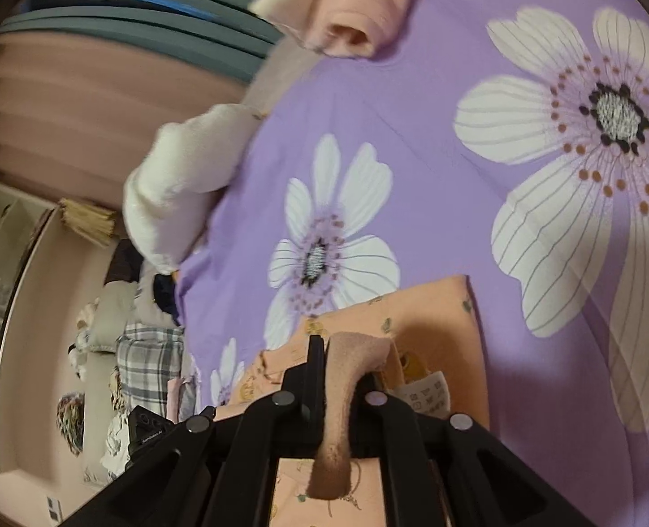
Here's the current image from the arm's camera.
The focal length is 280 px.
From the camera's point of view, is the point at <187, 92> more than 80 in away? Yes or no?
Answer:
No
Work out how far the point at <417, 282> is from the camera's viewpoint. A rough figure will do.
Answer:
17 cm
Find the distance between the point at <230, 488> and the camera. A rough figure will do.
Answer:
4 cm
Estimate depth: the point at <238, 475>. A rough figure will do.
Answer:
5 cm
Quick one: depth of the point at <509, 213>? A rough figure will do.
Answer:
12 cm
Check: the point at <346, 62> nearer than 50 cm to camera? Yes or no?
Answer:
Yes
